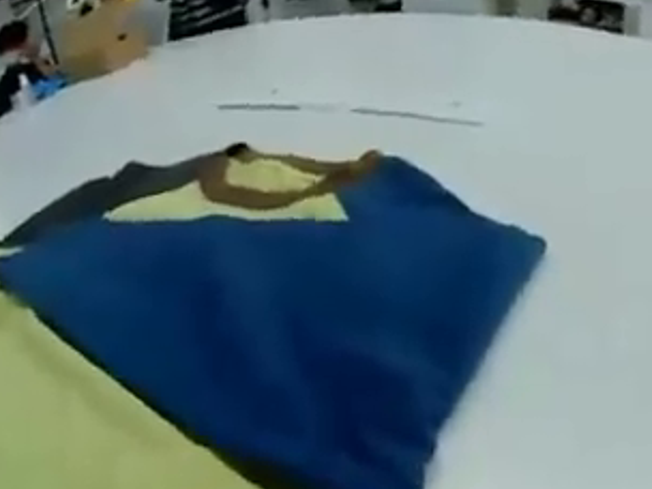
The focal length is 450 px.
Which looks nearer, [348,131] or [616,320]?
[616,320]

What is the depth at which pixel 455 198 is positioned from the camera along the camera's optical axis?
22.1cm

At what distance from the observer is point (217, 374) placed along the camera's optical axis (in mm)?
154

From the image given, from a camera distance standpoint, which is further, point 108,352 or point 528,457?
point 108,352

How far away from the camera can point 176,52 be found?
3.257 ft

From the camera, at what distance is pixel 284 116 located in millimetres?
402

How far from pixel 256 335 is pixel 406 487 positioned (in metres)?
0.076

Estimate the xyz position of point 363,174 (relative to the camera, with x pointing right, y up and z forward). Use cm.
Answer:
(2.1, 4.1, 26.3)

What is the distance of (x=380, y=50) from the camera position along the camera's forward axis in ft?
1.885

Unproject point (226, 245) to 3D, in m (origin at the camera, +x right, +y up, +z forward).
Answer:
(-0.045, 0.000, 0.204)

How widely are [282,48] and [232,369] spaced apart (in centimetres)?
66.6

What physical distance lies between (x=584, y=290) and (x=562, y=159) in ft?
0.430

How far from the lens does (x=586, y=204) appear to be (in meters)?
0.216

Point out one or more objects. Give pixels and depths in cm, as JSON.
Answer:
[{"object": "brown collar", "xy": [288, 179], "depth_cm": 28.4}, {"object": "blue sleeve", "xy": [277, 324], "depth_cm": 16.2}]

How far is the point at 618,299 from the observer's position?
6.08 inches

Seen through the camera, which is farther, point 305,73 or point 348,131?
point 305,73

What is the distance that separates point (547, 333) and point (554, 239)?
0.211ft

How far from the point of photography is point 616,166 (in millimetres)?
247
